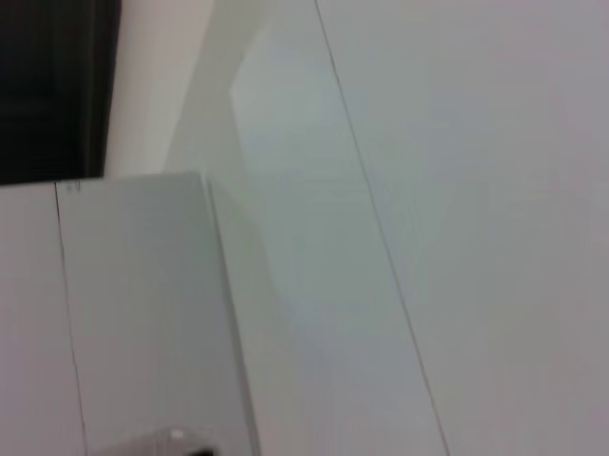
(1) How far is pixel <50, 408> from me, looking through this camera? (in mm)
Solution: Roughly 1320mm
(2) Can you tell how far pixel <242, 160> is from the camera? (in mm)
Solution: Roughly 1201mm
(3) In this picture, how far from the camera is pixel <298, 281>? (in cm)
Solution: Roughly 100cm
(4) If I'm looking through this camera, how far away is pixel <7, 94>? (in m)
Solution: Roughly 3.48m
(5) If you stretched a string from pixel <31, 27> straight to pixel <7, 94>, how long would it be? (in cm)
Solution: Roughly 52cm
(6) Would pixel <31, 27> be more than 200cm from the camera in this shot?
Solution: Yep
